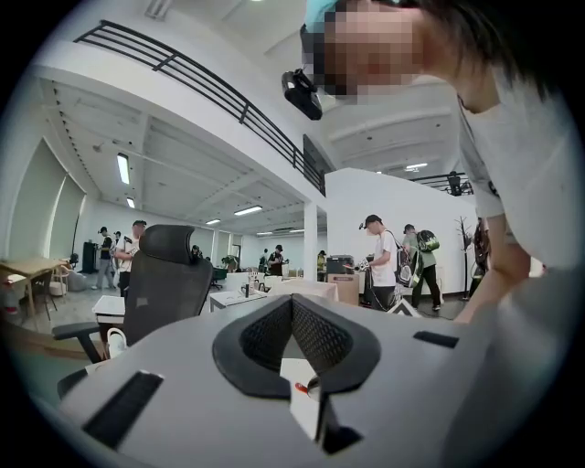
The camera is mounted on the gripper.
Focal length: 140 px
Estimate depth: the spot at <239, 301>. I need it in metres. Round it. about 1.5 m
Depth of the spot at <256, 296> from the viewer, in metres? Round it. about 1.7 m
Checking: how far is the spot at <218, 175> from my camera right now, in metres? Round it. about 2.5 m
Distance of the spot at <401, 163> from the lens, in metres? Round it. about 5.3 m
Between the spot at <341, 252> and the spot at <194, 291>, which is further from where the shot was taken? the spot at <341, 252>
I'd like the distance from the camera to the spot at <177, 180>. I need it in metres. Round it. about 2.5 m
Measure the straight-line distance from the spot at <194, 291> to the spot at <401, 163>. I need it in metres. Round it. about 8.4 m
What is the direct line distance between the spot at <239, 301> and the spot at <177, 180>, in metres? Round it. about 3.0 m
